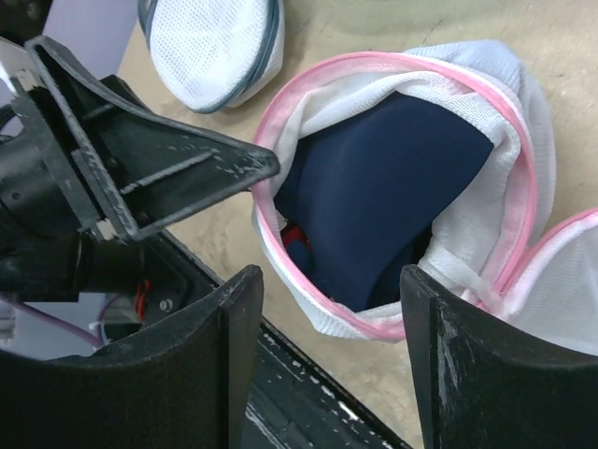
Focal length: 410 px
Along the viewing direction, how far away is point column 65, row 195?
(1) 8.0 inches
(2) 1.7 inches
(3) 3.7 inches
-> 1
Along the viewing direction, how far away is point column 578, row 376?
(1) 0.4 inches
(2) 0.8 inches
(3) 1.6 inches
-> 3
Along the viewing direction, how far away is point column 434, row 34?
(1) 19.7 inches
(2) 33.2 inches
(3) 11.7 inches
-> 3
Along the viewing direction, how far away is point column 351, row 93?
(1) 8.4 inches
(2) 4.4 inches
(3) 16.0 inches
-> 1
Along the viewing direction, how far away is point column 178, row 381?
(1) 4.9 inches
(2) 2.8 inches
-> 2
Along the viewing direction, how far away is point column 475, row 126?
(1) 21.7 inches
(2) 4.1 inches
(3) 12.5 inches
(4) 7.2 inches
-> 4
